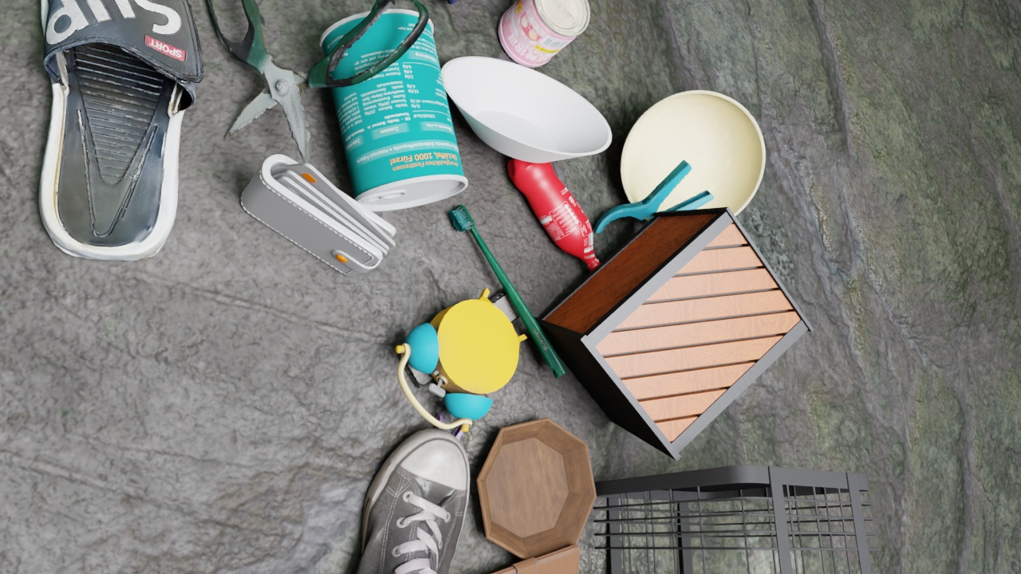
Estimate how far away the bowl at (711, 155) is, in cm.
79.9
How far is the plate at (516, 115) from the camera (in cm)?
70.8
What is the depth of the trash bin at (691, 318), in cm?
69.0
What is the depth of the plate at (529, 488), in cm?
68.7
